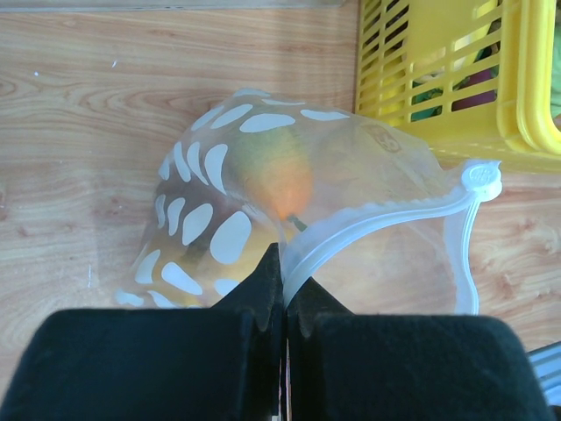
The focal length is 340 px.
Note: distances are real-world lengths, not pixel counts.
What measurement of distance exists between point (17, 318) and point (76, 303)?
4.6 centimetres

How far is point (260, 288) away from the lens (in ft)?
0.32

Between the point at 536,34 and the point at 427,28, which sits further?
the point at 427,28

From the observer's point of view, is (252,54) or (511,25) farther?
(252,54)

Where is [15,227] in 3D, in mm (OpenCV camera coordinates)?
(-234, 12, 293)

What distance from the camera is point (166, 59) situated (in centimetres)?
33.6

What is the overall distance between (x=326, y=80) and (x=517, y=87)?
24.4 centimetres

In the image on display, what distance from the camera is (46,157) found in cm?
30.0

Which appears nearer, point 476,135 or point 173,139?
point 476,135

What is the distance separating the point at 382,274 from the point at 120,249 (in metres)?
0.30

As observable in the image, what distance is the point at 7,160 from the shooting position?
0.951 ft

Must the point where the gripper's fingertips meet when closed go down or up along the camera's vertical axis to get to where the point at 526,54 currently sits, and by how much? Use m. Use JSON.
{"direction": "up", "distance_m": 0.105}

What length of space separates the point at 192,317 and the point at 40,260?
339mm

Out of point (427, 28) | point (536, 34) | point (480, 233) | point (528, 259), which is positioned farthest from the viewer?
point (528, 259)

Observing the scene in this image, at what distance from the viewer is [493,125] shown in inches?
8.14

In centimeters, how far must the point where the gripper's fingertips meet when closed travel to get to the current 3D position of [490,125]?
15.7

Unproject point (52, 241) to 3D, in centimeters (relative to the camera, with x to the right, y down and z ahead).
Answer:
(-20.9, 2.5, 30.3)

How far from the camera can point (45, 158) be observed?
0.30 metres

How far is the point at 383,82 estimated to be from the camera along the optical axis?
347 millimetres

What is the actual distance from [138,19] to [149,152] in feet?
0.42

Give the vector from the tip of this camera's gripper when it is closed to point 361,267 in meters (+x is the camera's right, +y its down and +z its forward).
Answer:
(0.094, 0.048, 0.275)

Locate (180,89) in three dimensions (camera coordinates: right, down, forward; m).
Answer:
(-0.106, -0.124, 0.341)

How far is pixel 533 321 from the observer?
549 mm

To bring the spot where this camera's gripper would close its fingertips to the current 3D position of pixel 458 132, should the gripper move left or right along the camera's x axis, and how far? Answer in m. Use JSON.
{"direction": "right", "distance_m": 0.122}

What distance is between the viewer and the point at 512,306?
0.53 meters

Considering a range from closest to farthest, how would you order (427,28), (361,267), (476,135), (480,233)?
1. (476,135)
2. (427,28)
3. (361,267)
4. (480,233)

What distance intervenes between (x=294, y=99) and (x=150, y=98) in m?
0.15
